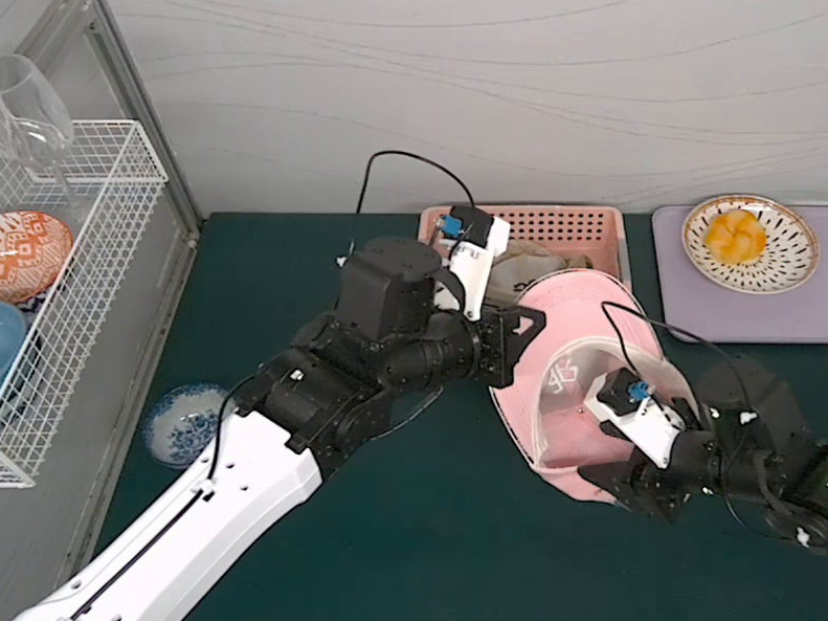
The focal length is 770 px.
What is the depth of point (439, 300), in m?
0.559
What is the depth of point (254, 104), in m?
1.096
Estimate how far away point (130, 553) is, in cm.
43.7
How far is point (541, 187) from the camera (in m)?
1.215
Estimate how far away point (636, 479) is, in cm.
69.2
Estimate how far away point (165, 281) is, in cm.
120.2
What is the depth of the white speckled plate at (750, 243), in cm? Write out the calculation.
Endpoints: (683, 243), (817, 243)
True span ≈ 20.1 cm
Span in the image = 817 - 683 = 134 px
Distance from the camera = focal length × true span / span in the image = 770 × 20.1 / 134 = 115.5 cm
